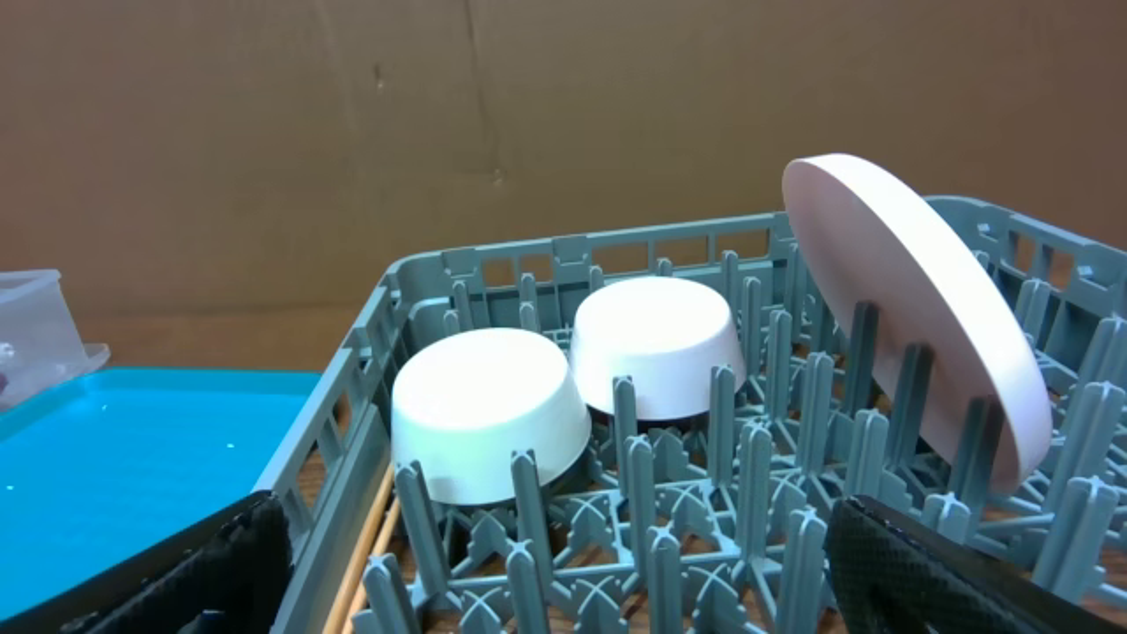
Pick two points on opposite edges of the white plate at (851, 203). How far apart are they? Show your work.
Physical size ≈ 15.1 cm
Edge pixels: (823, 157), (1026, 474)
Size in the image = √((1026 - 823)² + (474 - 157)²) = 376 px
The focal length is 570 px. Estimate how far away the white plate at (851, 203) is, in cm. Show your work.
Distance = focal length × physical size / size in the image = 570 × 15.1 / 376 = 22.9 cm
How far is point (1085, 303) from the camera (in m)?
0.364
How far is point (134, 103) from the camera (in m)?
0.596
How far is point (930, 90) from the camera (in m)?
0.523
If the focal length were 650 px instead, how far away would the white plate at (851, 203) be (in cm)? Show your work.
Distance = focal length × physical size / size in the image = 650 × 15.1 / 376 = 26.1 cm
